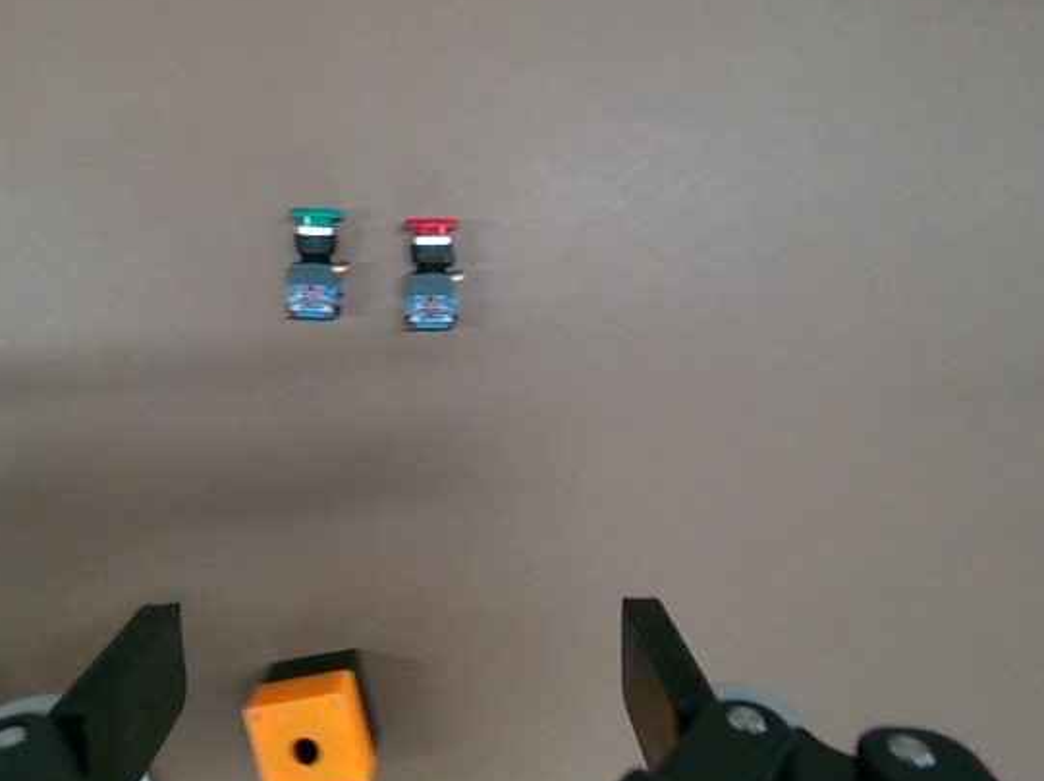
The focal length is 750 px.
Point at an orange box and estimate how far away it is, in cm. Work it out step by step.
Location: (307, 729)
Opposite edges: (254, 750), (369, 727)
Span in the image = sqrt((369 - 254)^2 + (750 - 727)^2) = 117 px
Real span: about 8.4 cm
Distance from the camera = focal length * real span / span in the image = 750 * 8.4 / 117 = 53.8 cm
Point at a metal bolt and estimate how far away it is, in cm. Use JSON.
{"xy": [907, 749], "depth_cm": 9.4}
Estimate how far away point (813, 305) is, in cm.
53.3
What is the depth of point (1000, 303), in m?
0.524
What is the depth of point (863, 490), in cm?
54.6
